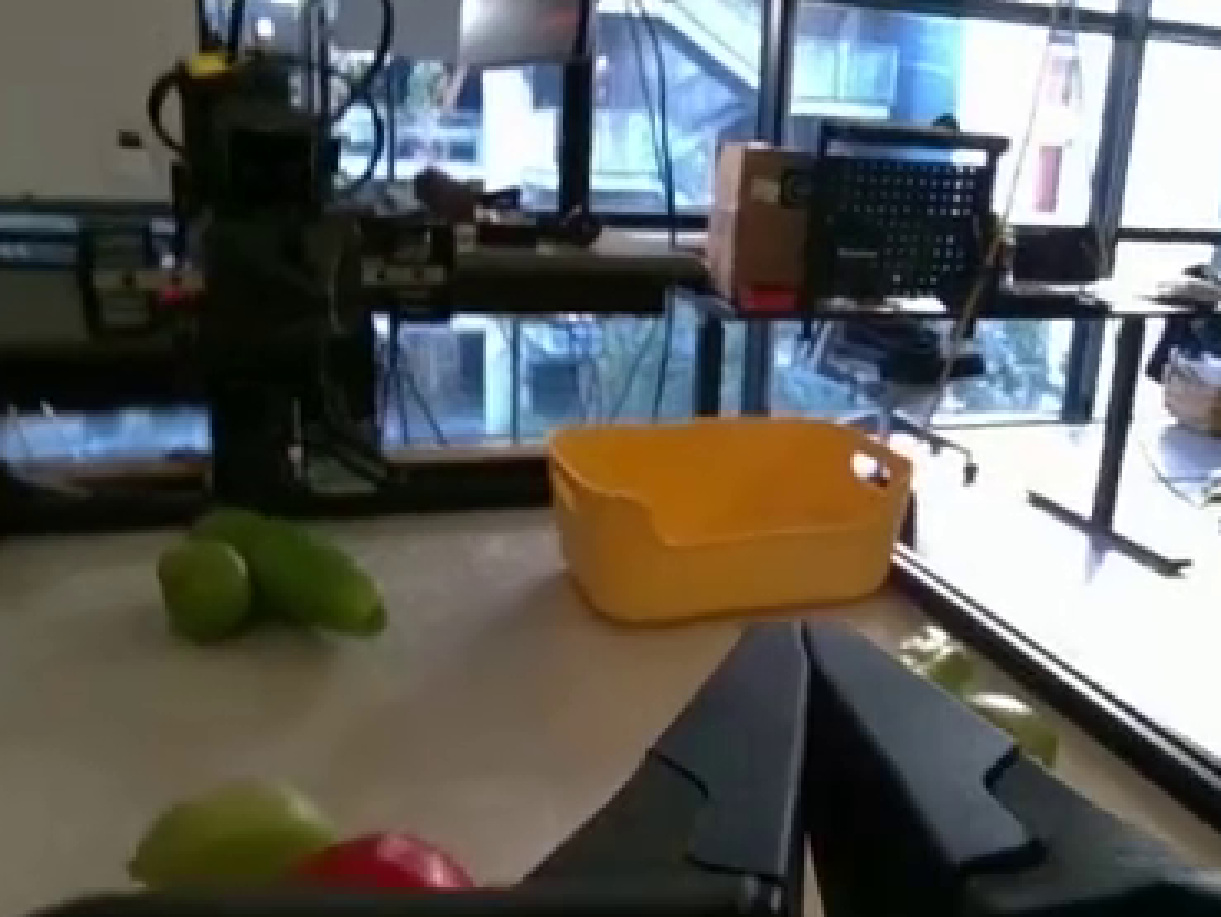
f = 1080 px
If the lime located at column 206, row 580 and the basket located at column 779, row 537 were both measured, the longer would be the basket.
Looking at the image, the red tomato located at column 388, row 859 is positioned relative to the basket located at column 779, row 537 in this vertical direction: down.
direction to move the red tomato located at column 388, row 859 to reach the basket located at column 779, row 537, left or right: right
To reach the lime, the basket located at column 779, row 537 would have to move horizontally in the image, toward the left.
